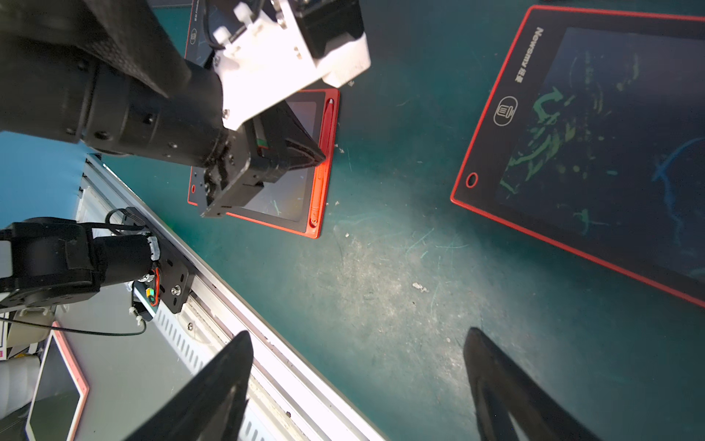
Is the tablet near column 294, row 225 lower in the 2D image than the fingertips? No.
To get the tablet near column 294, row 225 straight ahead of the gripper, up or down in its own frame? Down.
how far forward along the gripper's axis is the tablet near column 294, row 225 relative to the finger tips Roughly 6.7in.
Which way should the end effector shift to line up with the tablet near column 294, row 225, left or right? Left.
